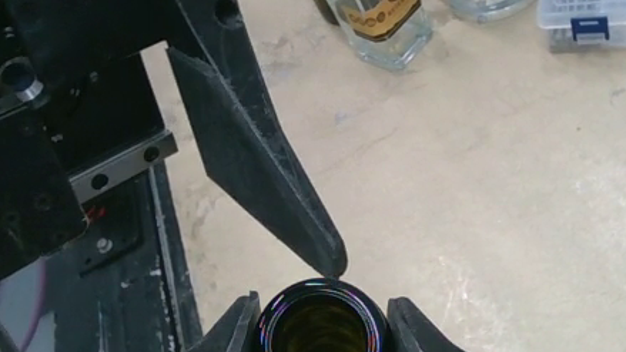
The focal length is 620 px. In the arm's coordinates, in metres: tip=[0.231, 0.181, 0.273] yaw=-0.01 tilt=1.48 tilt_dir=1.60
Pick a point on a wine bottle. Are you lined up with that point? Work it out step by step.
Wine bottle: pixel (322, 348)
Going straight down, the gripper lands: below the image
Error right in the image ≈ 0.003 m
Error up in the image ≈ -0.014 m (as if seen from straight overhead; perspective puts the point's pixel above the landing spot)
Image right, in the arm's axes = (cos(yaw), sin(yaw)) = (cos(-0.01), sin(-0.01)) = (1.000, -0.010)
Image up, in the arm's axes = (-sin(yaw), cos(yaw)) = (0.010, 1.000)
Move = error right · image right + error up · image up = 0.003 · (1.000, -0.010) + (-0.014) · (0.010, 1.000) = (0.003, -0.014) m
New position = tip + move = (0.231, 0.181) + (0.003, -0.014) = (0.234, 0.167) m
Length of the move = √(0.003² + (-0.014)²) = 0.014 m
Lined up (within 0.02 m)? 0.014 < 0.02, so yes
